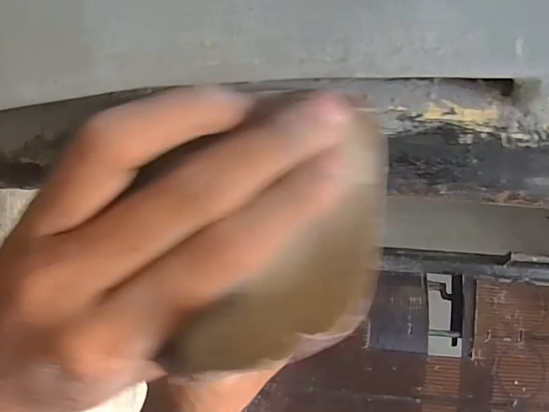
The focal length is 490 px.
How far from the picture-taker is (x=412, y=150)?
5.59 inches

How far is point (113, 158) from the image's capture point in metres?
0.117

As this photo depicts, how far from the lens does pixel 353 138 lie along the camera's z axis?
0.461ft

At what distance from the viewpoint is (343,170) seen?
0.453 feet

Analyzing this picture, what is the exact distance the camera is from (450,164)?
141 millimetres

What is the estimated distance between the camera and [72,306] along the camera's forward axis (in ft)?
0.383

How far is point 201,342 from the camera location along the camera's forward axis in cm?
13.2

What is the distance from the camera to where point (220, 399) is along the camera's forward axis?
18.6 centimetres
